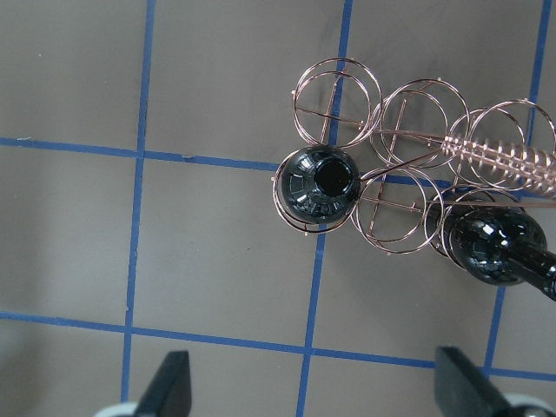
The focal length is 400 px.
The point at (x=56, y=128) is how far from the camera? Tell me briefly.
About 51.8 centimeters from the camera.
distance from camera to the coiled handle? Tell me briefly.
Somewhere near 18.7 centimeters.
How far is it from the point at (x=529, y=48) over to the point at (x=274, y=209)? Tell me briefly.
Looks like 36.7 centimeters.
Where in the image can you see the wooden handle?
I don't see any wooden handle in this image.
